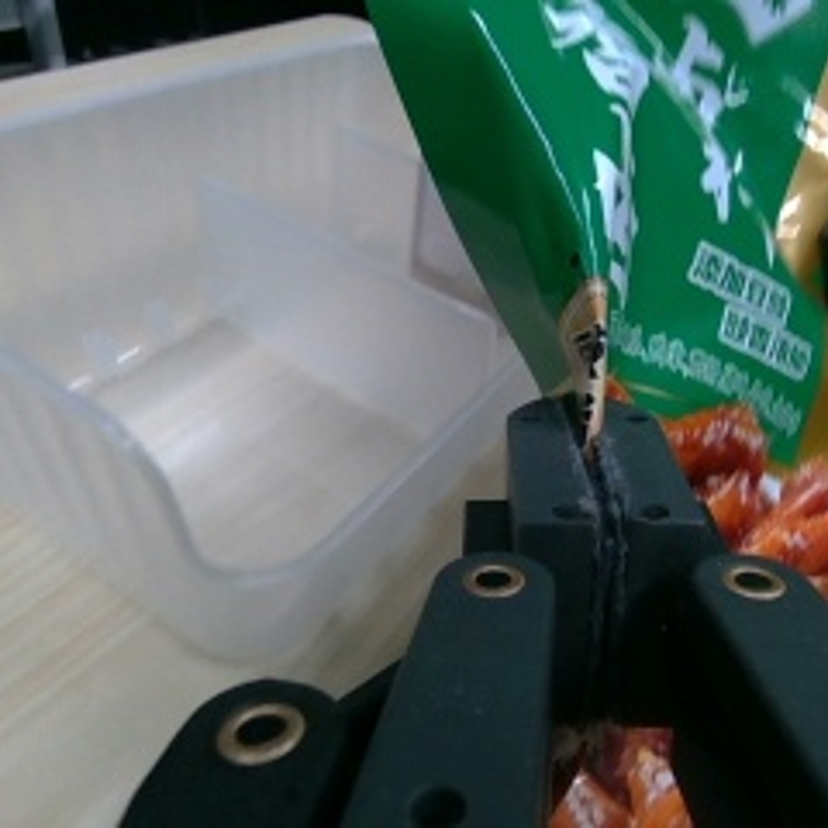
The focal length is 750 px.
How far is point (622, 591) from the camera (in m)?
0.077
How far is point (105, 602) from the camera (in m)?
0.206
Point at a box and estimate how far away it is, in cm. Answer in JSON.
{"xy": [163, 284], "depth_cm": 27.5}
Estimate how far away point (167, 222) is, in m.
0.265
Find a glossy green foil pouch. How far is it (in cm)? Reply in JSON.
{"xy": [653, 132], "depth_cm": 12.0}
